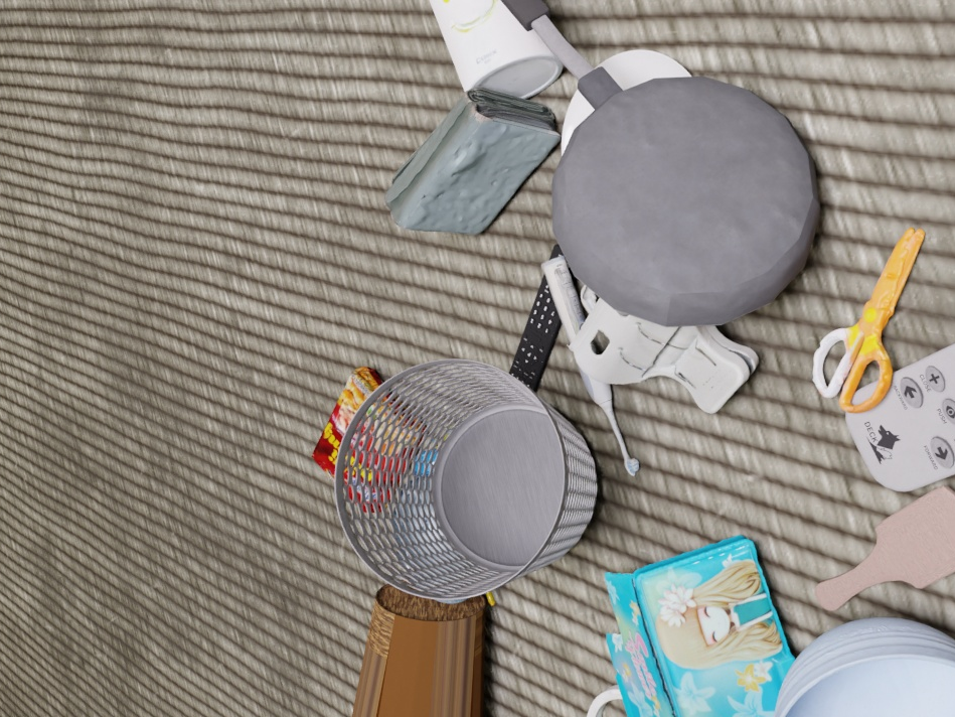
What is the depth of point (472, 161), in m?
0.712
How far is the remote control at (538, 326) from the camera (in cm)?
77.6
